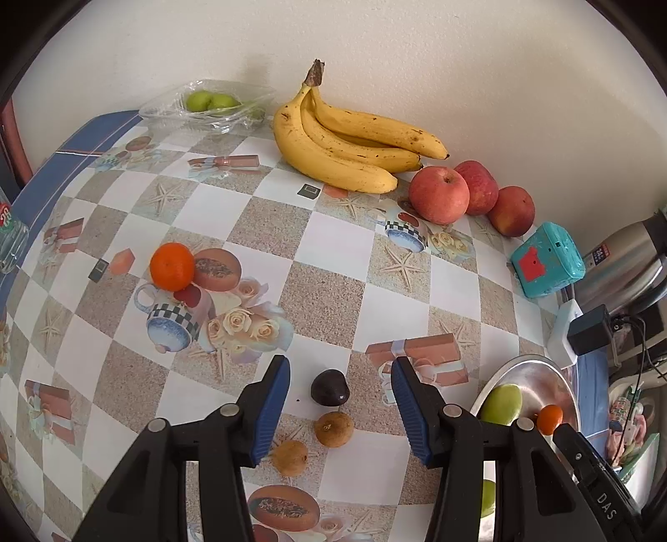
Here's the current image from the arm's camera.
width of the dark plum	1.0 in
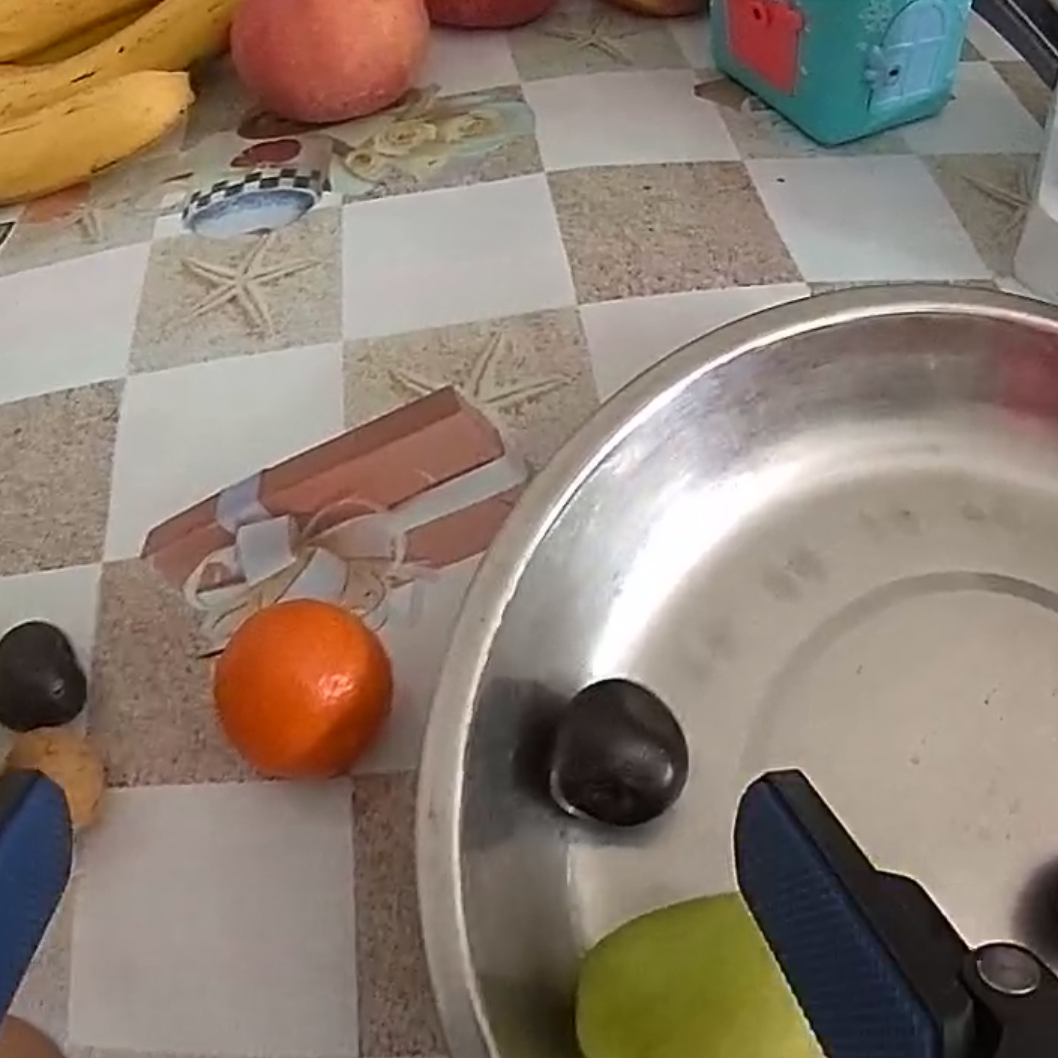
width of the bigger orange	1.4 in
